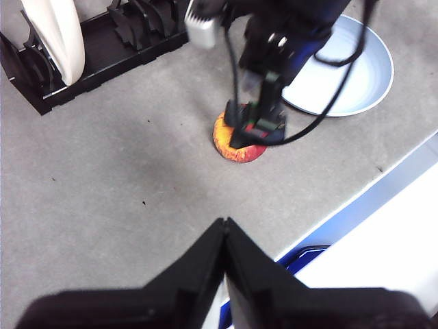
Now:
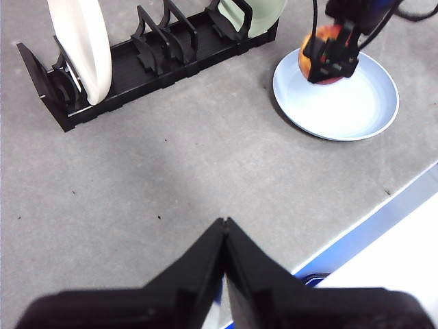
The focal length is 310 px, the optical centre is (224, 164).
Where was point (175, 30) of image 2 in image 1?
[154, 0]
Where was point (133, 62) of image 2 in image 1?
[111, 37]
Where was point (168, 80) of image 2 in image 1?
[149, 55]
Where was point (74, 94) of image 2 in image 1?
[48, 75]
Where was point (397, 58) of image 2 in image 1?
[393, 25]
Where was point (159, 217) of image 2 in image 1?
[143, 203]
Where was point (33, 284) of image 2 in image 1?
[17, 275]
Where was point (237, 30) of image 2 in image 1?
out of view
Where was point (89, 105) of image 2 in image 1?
[64, 85]
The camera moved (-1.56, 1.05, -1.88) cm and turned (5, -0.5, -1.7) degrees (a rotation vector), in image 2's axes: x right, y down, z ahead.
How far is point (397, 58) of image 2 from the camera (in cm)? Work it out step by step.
Same point in image 1: (393, 25)
Lens distortion: small
Corrected for the turn = (393, 25) rotated by (-5, 0.5, 1.7) degrees = (394, 61)
Shift in x = 394 − 397 = -3 px, too small to triangulate
Estimated depth ≈ 56.0 cm
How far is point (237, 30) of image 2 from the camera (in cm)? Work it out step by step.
Same point in image 1: out of view, so can't triangulate
Estimated depth ≈ 54.6 cm
